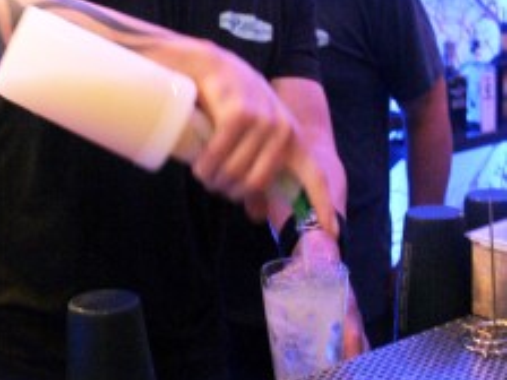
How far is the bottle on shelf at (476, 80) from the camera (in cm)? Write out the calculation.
Edge pixels: (477, 39), (481, 135)
True size ≈ 28.6 cm
Size in the image = √((481 - 477)² + (135 - 39)²) = 96 px
Focal length ≈ 1020 px
Depth = focal length × true size / size in the image = 1020 × 28.6 / 96 = 303.9 cm
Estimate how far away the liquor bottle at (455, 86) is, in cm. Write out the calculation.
Edge pixels: (450, 41), (462, 141)
True size ≈ 29.7 cm
Size in the image = √((462 - 450)² + (141 - 41)²) = 101 px
Depth = focal length × true size / size in the image = 1020 × 29.7 / 101 = 299.9 cm
